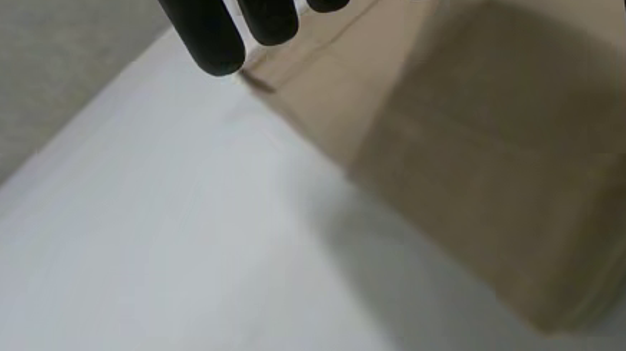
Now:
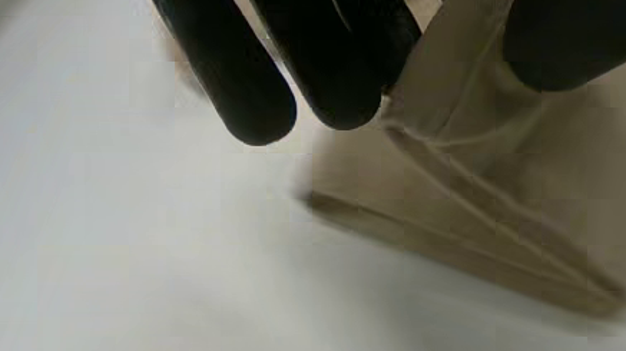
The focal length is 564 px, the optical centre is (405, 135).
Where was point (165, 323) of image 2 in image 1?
out of view
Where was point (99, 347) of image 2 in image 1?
out of view
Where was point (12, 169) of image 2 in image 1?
[148, 130]
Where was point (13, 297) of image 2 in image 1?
[91, 266]
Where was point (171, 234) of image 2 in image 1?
[250, 230]
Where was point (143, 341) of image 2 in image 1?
out of view
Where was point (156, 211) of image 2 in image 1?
[246, 197]
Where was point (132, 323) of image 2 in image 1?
[171, 338]
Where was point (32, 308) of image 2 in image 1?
[97, 285]
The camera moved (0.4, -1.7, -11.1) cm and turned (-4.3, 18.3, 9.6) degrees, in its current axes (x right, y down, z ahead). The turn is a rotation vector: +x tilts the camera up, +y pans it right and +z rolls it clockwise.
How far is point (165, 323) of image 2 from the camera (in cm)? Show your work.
Same point in image 1: out of view, so can't triangulate
Depth by eye ≈ 28.0 cm
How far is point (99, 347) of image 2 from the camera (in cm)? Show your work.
Same point in image 1: out of view, so can't triangulate
Depth by eye ≈ 29.2 cm
